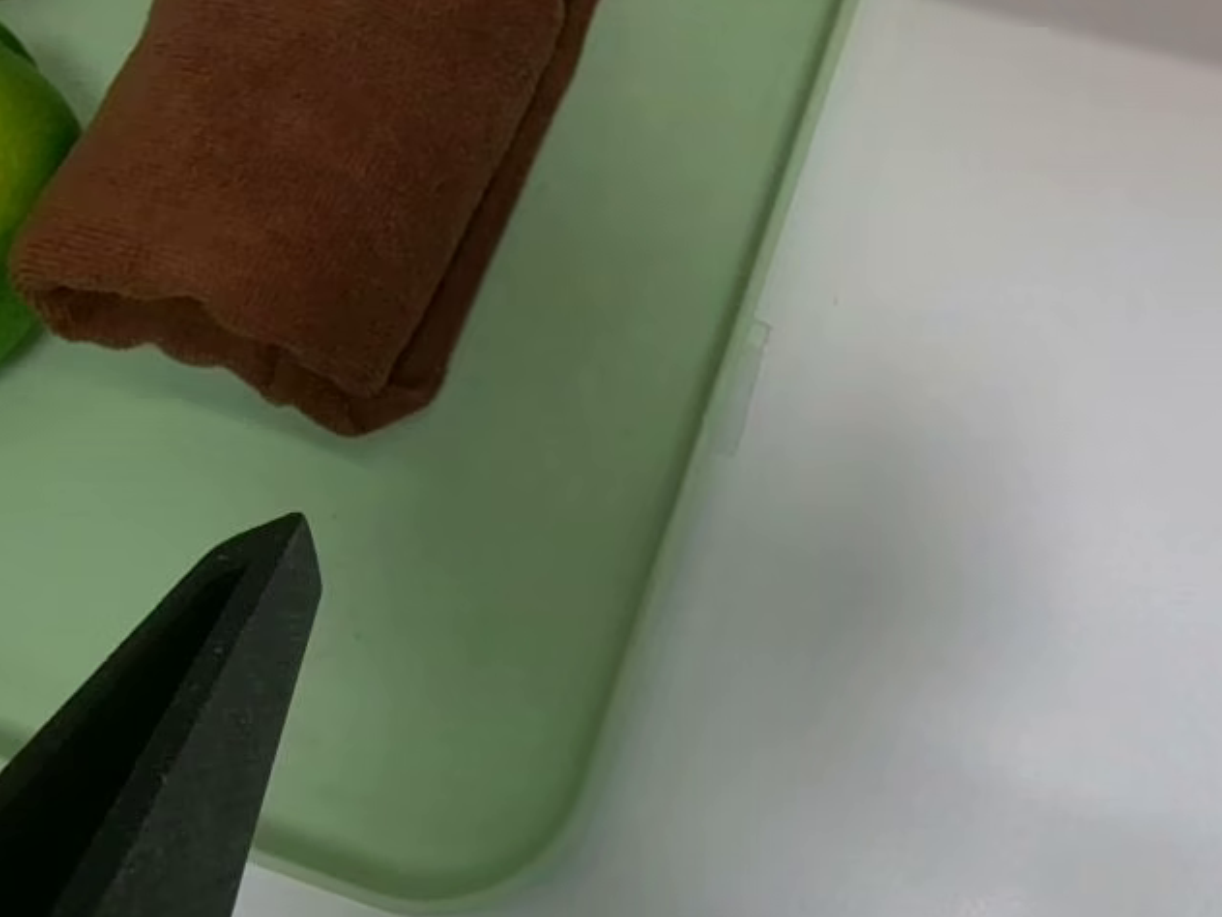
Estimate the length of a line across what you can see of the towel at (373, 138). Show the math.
Actual span ≈ 7.8 cm
Edge pixels: (139, 39), (517, 199)
Span in pixels = √((517 − 139)² + (199 − 39)²) = 410 px
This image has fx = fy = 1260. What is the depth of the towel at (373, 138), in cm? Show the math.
Depth = focal length × actual span ÷ span in pixels = 1260 × 7.8 ÷ 410 = 24.0 cm
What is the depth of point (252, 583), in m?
0.103
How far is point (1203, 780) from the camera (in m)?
0.254
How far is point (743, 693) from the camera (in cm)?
26.2
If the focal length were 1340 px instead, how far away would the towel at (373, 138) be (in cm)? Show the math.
Depth = focal length × actual span ÷ span in pixels = 1340 × 7.8 ÷ 410 = 25.5 cm
